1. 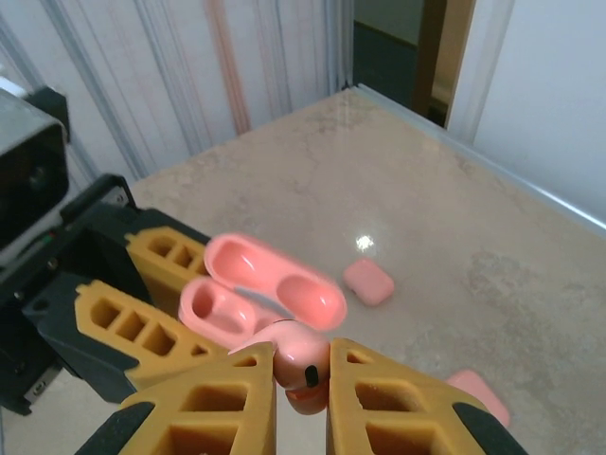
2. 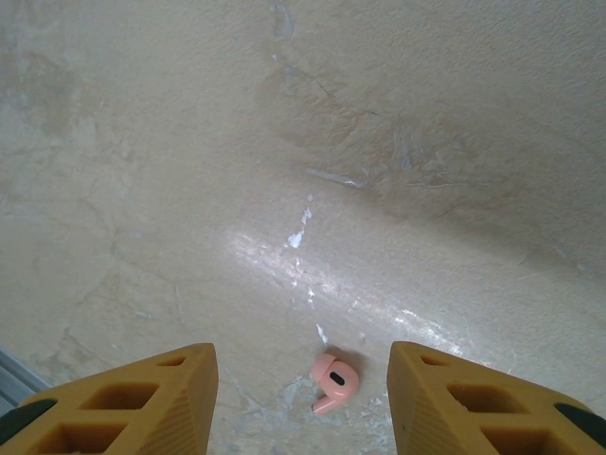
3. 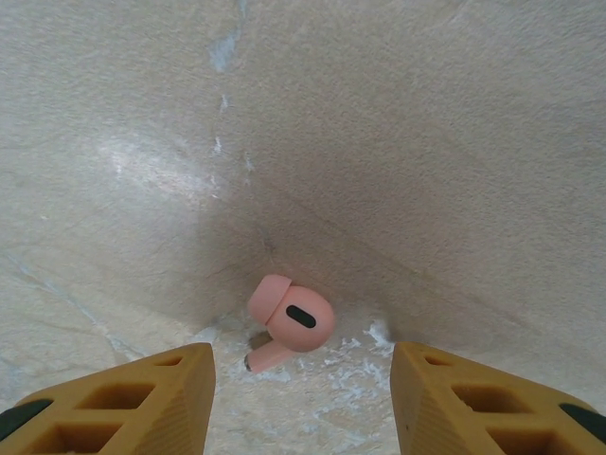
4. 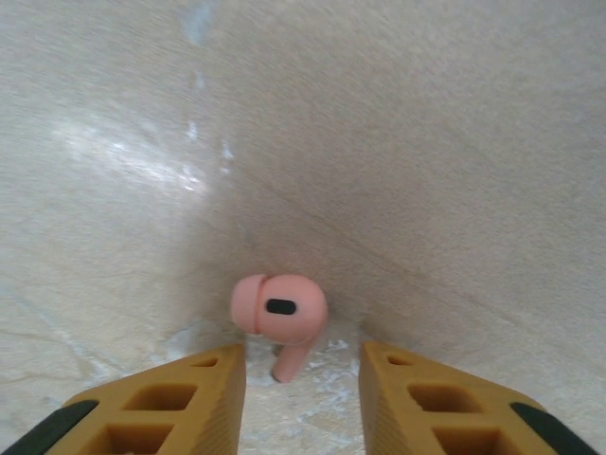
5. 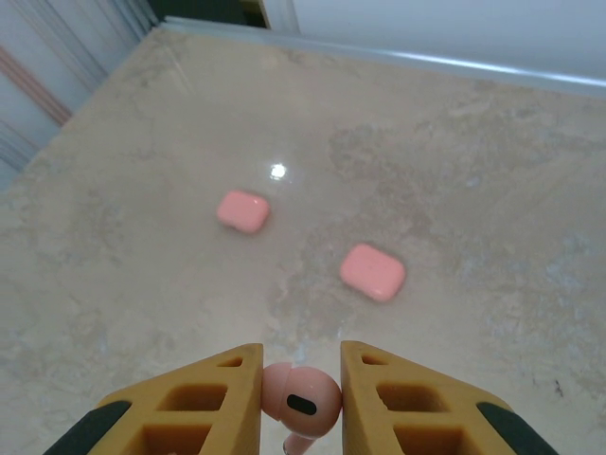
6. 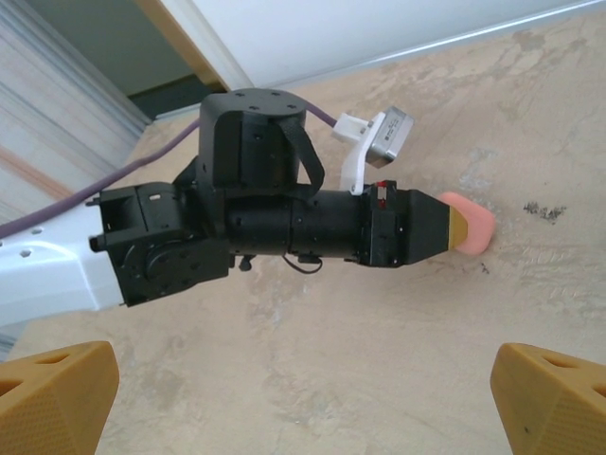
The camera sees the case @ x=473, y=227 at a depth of 32.8 cm.
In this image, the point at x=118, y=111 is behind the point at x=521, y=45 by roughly 43.3 cm.
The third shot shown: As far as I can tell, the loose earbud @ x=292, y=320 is 8.9 cm from the camera.
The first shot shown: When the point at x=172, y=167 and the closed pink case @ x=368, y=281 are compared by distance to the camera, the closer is the closed pink case @ x=368, y=281.
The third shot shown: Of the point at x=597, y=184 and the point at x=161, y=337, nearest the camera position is the point at x=597, y=184.
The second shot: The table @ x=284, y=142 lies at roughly 15.7 cm from the camera.
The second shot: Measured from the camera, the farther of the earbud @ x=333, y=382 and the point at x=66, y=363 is the point at x=66, y=363.
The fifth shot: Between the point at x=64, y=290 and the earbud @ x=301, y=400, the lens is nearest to the earbud @ x=301, y=400.
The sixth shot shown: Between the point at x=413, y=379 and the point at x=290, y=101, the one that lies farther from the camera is the point at x=413, y=379.
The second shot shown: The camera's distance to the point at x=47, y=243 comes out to 23.5 cm.
